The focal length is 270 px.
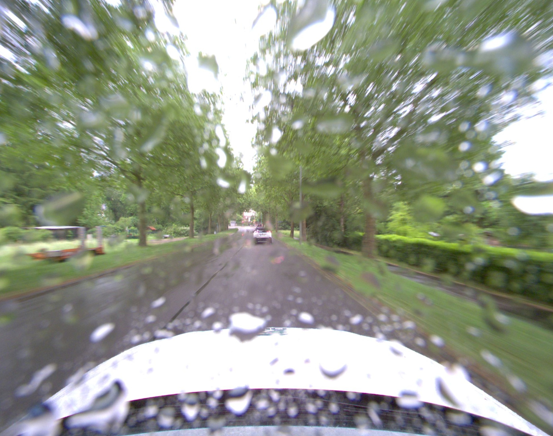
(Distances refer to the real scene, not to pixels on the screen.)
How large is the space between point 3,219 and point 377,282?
50.5 meters

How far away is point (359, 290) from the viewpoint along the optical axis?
20.3 feet

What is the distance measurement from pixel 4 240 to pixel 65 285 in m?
29.3

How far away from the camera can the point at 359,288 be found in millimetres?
6343

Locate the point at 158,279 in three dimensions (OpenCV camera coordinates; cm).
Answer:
(-349, 179, 758)

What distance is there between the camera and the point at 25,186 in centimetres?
3683

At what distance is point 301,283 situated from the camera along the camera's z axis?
23.2 ft

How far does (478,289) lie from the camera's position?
11832mm

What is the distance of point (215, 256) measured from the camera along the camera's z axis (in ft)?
43.2

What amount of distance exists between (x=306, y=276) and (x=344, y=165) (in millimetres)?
11516

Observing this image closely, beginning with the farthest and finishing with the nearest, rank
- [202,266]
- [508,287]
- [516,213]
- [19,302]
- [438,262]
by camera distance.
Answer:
[516,213] → [438,262] → [508,287] → [202,266] → [19,302]

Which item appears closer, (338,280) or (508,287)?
(338,280)

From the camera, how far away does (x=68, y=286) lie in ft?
23.6

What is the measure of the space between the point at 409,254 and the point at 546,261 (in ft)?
31.5

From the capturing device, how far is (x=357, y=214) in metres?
38.5

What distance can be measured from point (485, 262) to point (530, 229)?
7624 mm

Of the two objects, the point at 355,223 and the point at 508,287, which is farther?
the point at 355,223

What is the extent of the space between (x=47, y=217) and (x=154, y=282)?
54.4 meters

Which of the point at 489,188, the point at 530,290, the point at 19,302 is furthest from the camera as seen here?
the point at 489,188

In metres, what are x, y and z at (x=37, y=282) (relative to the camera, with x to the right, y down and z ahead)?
(-6.12, 1.64, 6.38)

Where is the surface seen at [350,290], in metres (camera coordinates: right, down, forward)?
(1.74, 1.71, 6.41)

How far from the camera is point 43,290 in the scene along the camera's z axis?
6159mm

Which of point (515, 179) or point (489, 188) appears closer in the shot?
point (515, 179)
